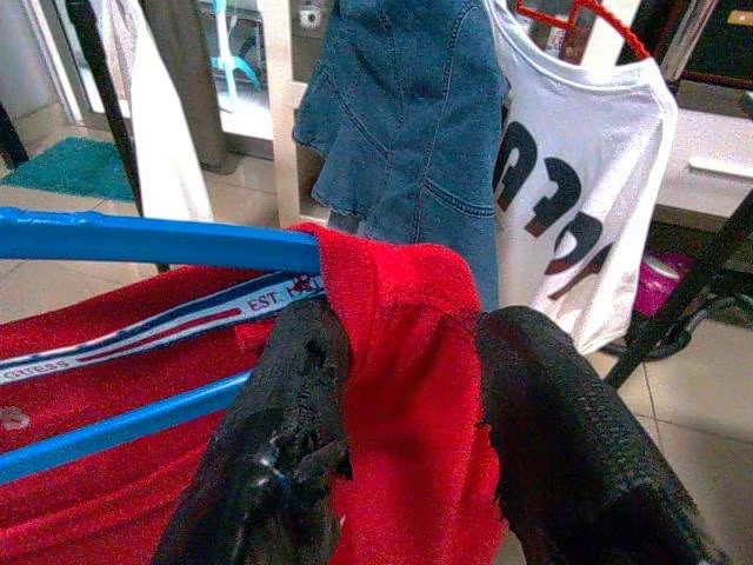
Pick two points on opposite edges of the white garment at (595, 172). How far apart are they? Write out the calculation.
Physical span: about 16.8 cm
Edges: (501, 178), (664, 169)
Span in the image = sqrt((664 - 501)^2 + (178 - 169)^2) = 163 px
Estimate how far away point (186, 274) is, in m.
0.113
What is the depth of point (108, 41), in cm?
55.9
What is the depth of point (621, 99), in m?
0.401
